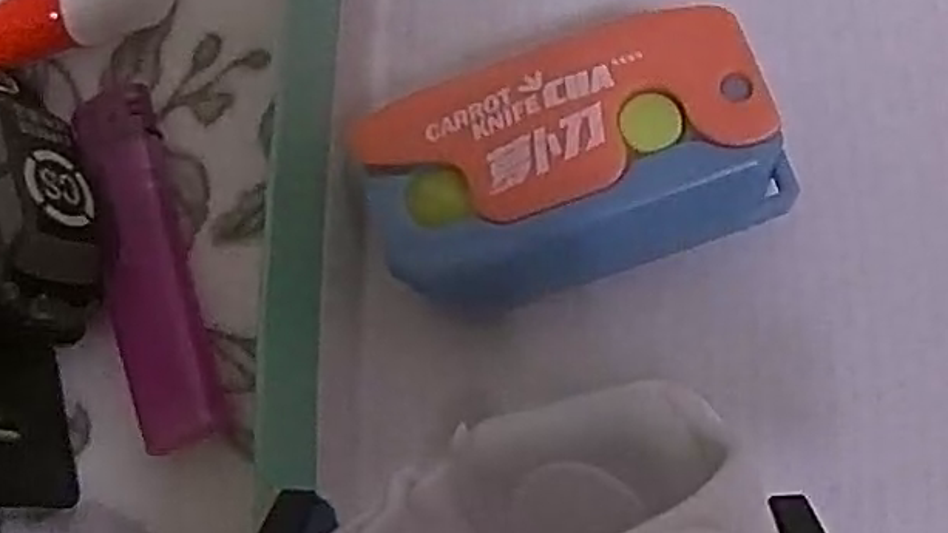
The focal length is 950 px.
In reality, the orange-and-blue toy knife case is 41 mm wide.
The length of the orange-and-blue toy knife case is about 69 mm.
